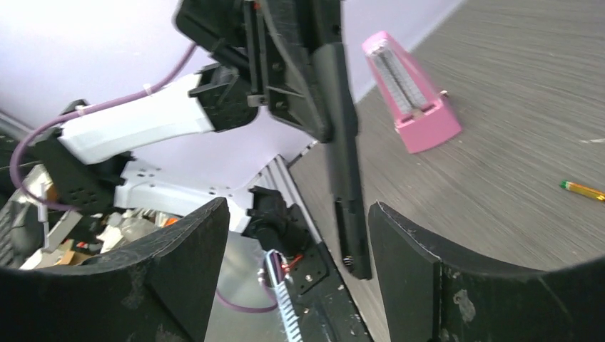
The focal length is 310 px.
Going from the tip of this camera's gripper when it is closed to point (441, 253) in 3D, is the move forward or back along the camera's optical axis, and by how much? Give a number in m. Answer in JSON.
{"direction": "back", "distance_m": 0.067}

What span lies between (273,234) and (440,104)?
335 mm

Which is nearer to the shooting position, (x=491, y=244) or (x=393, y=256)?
(x=393, y=256)

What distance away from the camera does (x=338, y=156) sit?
7.44 inches

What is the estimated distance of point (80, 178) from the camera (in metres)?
0.39

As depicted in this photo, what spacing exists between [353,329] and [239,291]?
0.30m

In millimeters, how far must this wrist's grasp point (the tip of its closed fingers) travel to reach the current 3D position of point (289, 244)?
415

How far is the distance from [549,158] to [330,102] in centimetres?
36.3

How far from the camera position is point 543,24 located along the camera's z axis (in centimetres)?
50.9

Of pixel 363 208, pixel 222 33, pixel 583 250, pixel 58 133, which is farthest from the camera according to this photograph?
pixel 58 133

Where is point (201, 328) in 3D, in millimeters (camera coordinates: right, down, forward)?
(-38, 57, 112)

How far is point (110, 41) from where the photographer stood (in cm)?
59.9

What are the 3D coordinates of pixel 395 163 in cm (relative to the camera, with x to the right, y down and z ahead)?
(16.6, -1.6, 55.9)

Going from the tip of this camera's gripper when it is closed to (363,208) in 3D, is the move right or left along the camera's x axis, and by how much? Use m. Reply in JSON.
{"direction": "right", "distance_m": 0.040}

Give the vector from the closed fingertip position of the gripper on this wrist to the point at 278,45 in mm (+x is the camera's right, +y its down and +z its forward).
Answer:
(-14, -102, 58)

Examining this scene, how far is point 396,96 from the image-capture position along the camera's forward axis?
48.3 centimetres

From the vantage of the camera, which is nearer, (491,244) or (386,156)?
(491,244)

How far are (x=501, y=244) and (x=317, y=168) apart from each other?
0.40 m

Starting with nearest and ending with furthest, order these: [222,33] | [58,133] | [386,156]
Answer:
[222,33], [58,133], [386,156]

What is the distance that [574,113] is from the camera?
40.2 cm

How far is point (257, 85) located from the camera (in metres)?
0.25

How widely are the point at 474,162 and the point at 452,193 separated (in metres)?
0.06

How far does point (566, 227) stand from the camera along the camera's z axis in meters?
0.34

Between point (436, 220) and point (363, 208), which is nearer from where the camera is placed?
point (363, 208)

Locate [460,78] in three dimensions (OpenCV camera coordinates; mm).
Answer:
(288, -173, 565)

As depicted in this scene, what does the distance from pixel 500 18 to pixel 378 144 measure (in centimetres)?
32.8

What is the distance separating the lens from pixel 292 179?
2.441ft
